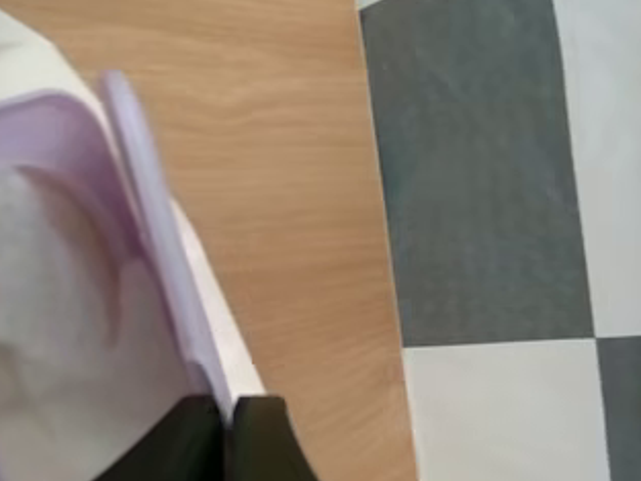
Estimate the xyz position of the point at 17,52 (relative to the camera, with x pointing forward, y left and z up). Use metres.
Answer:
(0.159, 0.061, 0.038)

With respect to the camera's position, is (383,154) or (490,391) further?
(383,154)

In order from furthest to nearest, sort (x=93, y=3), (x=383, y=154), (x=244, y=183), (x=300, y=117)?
(x=383, y=154), (x=300, y=117), (x=244, y=183), (x=93, y=3)

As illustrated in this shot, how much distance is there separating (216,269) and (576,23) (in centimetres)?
16.7

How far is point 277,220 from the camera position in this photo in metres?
0.304

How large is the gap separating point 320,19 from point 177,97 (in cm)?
9.0

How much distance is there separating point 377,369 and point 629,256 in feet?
0.368

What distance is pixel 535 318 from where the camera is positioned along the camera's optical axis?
31.6 cm

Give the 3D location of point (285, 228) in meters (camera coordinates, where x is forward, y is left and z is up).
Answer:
(0.306, 0.013, 0.005)

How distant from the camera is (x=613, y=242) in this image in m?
0.295

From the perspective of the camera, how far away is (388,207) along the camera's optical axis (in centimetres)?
35.5

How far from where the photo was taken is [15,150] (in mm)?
147

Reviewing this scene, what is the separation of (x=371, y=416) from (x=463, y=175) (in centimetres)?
10.8

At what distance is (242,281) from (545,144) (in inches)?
5.17

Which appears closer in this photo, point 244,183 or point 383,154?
point 244,183

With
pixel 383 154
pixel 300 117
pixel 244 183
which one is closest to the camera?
pixel 244 183

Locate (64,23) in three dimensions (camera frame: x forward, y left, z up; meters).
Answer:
(0.244, 0.080, 0.068)

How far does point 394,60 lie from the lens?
13.74 inches

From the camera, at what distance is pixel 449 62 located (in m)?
0.335

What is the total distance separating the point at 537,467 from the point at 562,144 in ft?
0.421

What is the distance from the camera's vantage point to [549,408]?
1.027 feet

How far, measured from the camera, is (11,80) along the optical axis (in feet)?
0.500

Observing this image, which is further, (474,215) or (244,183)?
(474,215)
